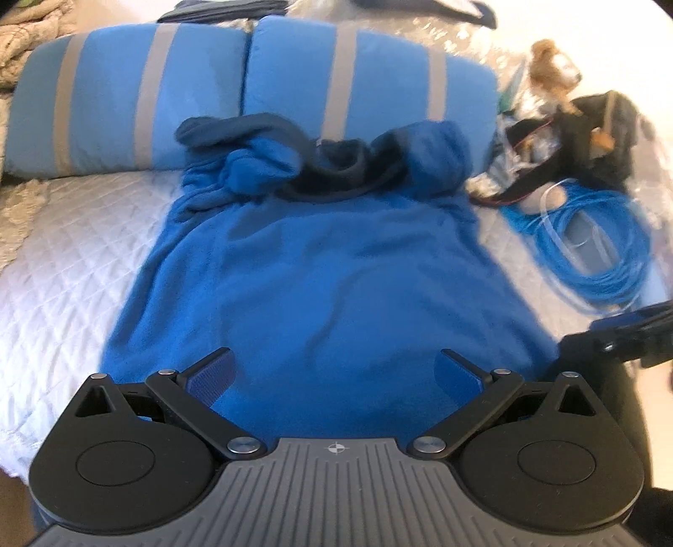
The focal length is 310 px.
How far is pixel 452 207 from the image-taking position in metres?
0.50

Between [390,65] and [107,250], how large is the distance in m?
0.60

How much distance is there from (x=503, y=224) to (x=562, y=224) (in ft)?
0.49

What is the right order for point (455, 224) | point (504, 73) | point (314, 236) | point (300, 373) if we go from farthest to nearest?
1. point (504, 73)
2. point (455, 224)
3. point (314, 236)
4. point (300, 373)

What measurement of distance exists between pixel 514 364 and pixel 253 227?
0.35 metres

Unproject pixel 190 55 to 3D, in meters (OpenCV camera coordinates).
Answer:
(-0.282, -0.437, 0.440)

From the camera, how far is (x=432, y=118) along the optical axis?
21.96 inches

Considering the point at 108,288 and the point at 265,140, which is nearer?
the point at 108,288

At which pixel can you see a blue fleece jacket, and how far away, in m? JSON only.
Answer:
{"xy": [328, 286], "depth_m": 0.336}

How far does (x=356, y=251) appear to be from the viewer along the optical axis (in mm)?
387

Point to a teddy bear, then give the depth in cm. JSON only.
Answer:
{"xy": [551, 72], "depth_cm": 60.2}

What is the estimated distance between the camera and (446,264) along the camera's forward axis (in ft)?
1.34

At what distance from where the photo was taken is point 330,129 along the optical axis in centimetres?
55.1

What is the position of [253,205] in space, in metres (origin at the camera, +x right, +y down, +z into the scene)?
(-0.115, -0.104, 0.421)

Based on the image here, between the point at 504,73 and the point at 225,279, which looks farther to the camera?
the point at 504,73

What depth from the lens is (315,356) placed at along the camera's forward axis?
0.27 metres

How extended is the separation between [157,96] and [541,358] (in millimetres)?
747

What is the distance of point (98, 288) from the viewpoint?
0.976 feet

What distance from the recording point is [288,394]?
23.5cm

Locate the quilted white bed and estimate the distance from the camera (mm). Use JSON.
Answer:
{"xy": [72, 253], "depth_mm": 328}
